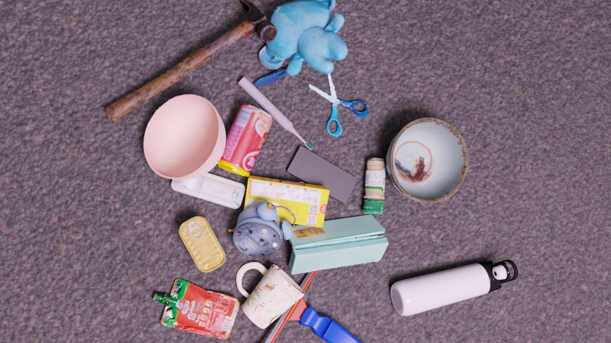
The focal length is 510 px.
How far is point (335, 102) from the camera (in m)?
1.000
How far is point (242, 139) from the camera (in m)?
0.906
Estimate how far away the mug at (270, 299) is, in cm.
95.2
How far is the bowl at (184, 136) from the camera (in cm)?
90.4
